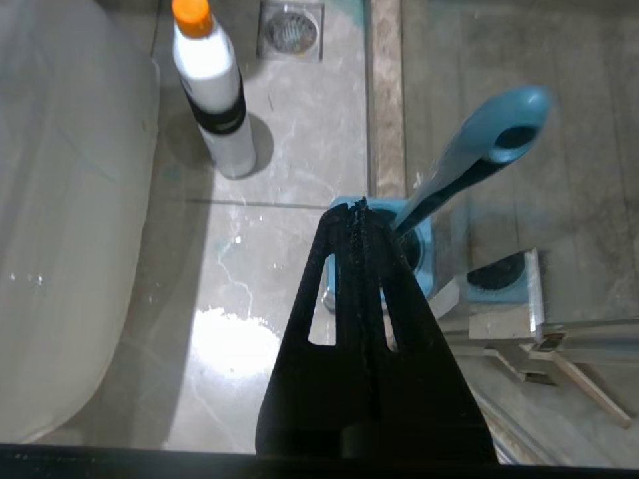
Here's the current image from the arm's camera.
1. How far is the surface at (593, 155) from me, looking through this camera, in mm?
647 millimeters.
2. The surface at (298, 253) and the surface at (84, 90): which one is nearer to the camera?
The surface at (84, 90).
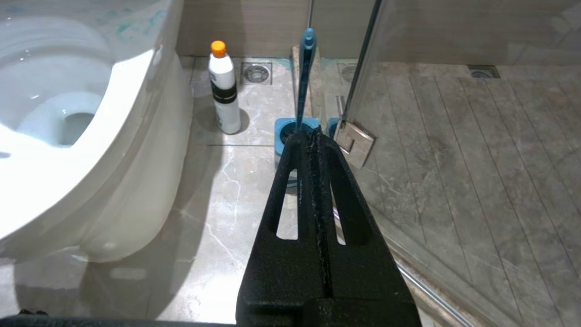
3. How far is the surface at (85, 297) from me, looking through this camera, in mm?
699 millimeters.
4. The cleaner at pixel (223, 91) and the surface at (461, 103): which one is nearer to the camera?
The surface at (461, 103).
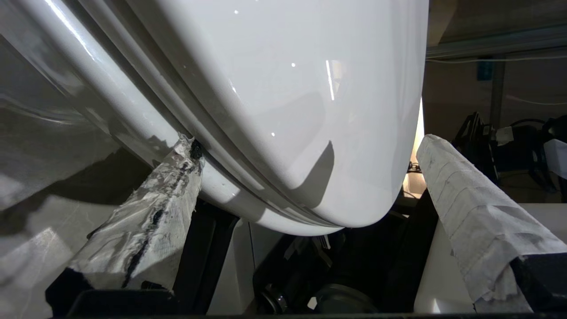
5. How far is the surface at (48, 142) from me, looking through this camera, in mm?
437 millimeters.
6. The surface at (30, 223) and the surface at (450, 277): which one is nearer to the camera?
The surface at (450, 277).
